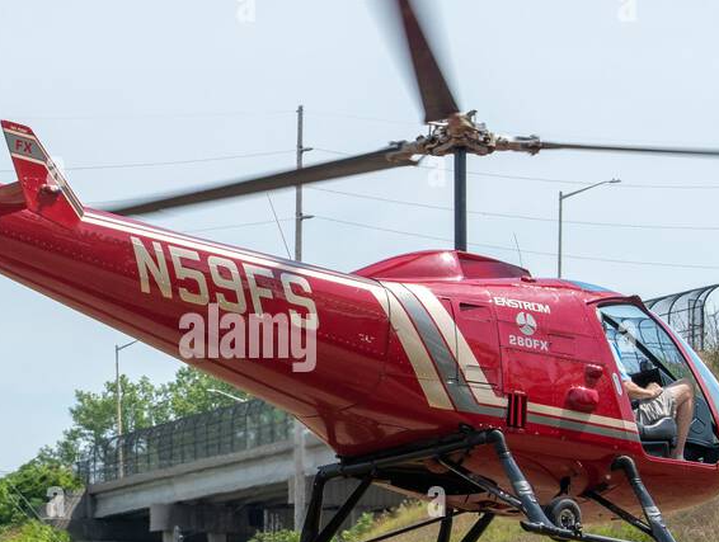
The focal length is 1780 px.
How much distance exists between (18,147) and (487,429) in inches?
207

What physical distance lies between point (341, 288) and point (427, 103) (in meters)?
1.89

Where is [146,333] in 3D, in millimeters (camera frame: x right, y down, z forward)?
(-1909, 555, 15944)

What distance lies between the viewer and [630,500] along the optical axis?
18.6 m

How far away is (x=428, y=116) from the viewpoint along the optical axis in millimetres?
16746

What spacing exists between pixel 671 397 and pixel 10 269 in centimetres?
724

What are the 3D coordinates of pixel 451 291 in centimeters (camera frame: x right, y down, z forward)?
(89, 20, 1743)

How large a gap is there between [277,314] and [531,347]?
9.22 ft

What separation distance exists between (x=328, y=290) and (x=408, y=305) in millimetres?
852

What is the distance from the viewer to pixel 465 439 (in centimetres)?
1718

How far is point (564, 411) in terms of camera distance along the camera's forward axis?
17748 millimetres

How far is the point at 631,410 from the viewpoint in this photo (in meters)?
18.4

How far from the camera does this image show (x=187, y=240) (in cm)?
1617

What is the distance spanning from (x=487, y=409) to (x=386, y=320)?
1.38 metres

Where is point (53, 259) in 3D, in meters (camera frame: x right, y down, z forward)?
(-2.67, -0.10, 15.52)

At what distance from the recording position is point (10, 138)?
15.5 m

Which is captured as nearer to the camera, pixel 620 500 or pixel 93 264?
pixel 93 264

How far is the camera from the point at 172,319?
15897 mm

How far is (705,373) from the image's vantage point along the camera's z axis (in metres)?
19.5
